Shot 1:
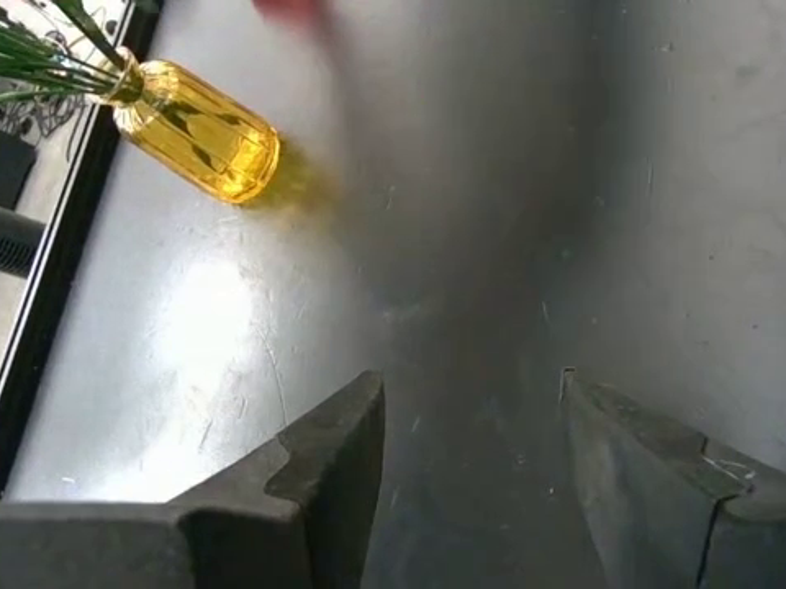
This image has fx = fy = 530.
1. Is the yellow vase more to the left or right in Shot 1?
Left
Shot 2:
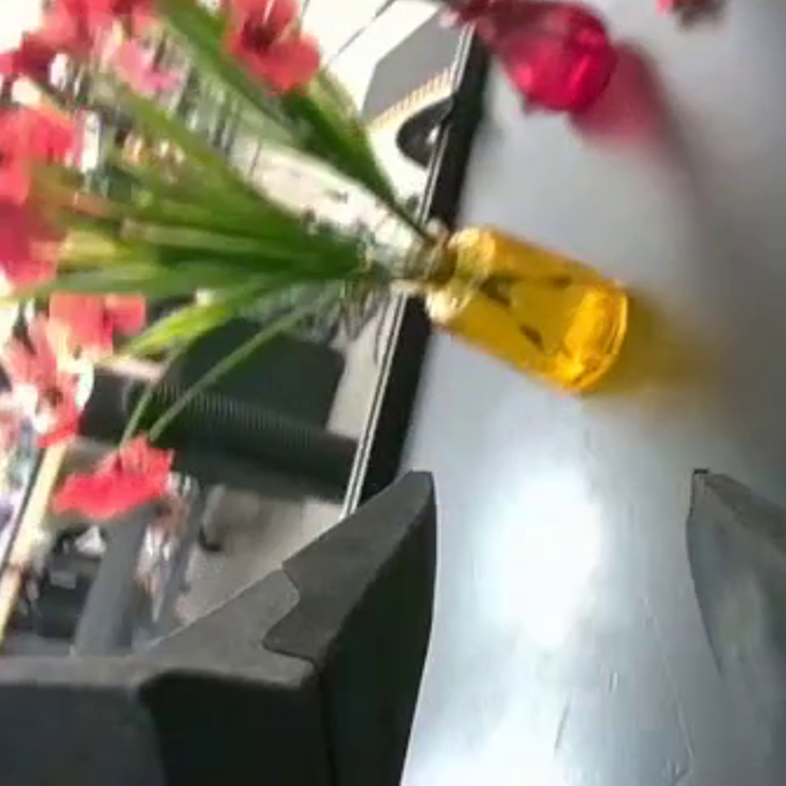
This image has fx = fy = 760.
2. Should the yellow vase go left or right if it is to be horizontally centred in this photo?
Left
